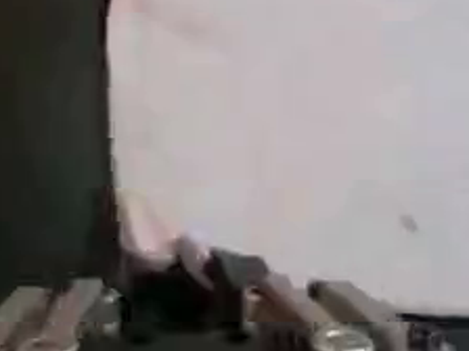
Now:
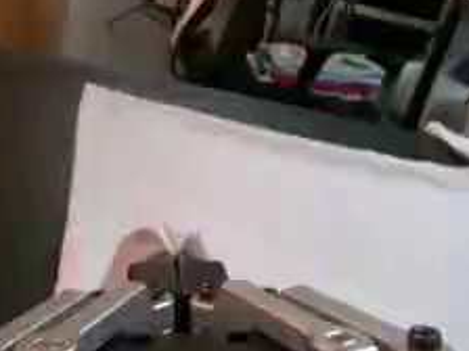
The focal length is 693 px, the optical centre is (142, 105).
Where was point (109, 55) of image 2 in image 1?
out of view
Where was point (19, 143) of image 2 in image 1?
out of view
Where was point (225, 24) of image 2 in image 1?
out of view
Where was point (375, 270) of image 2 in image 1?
out of view
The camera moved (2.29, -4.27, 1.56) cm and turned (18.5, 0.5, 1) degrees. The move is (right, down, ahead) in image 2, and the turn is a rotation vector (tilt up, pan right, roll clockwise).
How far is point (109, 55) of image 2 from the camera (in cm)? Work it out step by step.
Same point in image 1: out of view, so can't triangulate
Depth ≈ 326.7 cm
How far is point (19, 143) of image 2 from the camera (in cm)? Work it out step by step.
Same point in image 1: out of view, so can't triangulate
Depth ≈ 49.3 cm
